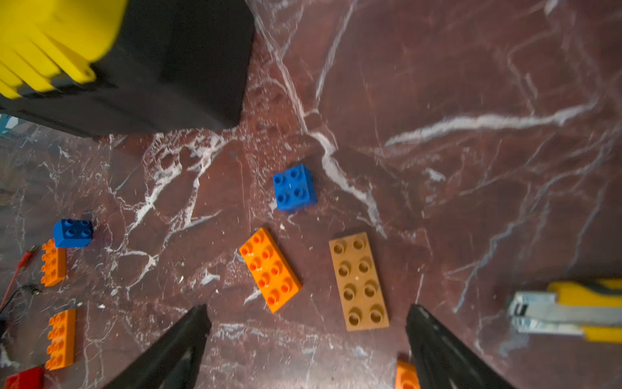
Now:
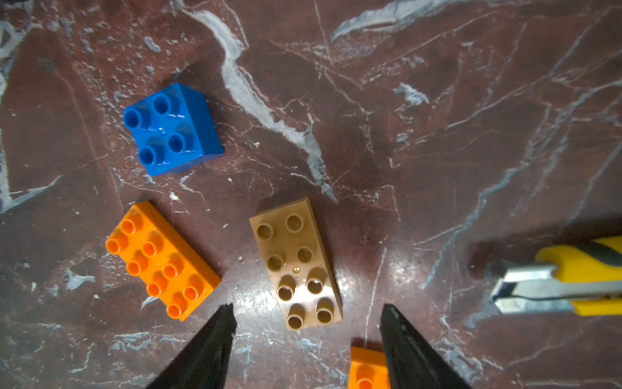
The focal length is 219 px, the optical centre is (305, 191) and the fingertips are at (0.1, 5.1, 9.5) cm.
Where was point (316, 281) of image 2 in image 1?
[370, 287]
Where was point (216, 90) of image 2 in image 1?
[317, 169]
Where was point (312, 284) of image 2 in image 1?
[368, 290]
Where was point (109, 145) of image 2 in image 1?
[253, 195]
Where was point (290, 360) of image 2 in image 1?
[345, 368]
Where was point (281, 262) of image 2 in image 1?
[347, 271]
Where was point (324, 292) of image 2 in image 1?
[376, 298]
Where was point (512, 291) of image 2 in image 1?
[525, 312]
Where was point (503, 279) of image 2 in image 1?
[515, 302]
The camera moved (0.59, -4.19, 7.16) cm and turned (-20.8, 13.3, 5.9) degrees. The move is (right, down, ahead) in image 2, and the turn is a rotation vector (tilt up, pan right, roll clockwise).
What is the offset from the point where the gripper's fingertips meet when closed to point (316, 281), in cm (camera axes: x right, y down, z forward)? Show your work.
Same point in image 1: (370, 287)
Lens distortion: small
Corrected for the turn = (370, 287) rotated by (20.8, -13.3, -5.9) degrees = (319, 196)
Shift in y = 196 - 281 = -85 px
Pixels from centre = 196 - 191 = 5 px
Depth = (focal length × move down - pixels from centre × move ahead) / shift = (219 × (-4.19) - 5 × 7.16) / (-85) = (-917.61 - 35.8) / (-85) = -953.41 / (-85) = 11.2 cm
Right of the camera ≈ 0.5 cm
Down from the camera ≈ 4.3 cm
From the fingertips = (right, down, depth) - fingertips = (0.5, 4.3, 11.2) - (0.1, 5.1, 9.5) = (0.4, -0.8, 1.7) cm
Between the fingers? no
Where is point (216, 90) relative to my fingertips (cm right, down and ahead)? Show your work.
Same point in image 1: (317, 169)
Lens distortion: small
Corrected for the turn = (317, 169) rotated by (20.8, -13.3, -5.9) degrees = (256, 82)
Shift in x = 256 - 216 = 40 px
Pixels from centre = 256 - 305 = -49 px
Depth = (focal length × move right - pixels from centre × move ahead) / shift = (219 × 0.59 - (-49) × 7.16) / 40 = (129.21 - (-350.84)) / 40 = 480.05 / 40 = 12.0 cm
Right of the camera ≈ -4.9 cm
Down from the camera ≈ -5.2 cm
From the fingertips = (right, down, depth) - fingertips = (-4.9, -5.2, 12.0) - (0.1, 5.1, 9.5) = (-5.0, -10.3, 2.5) cm
Between the fingers? no
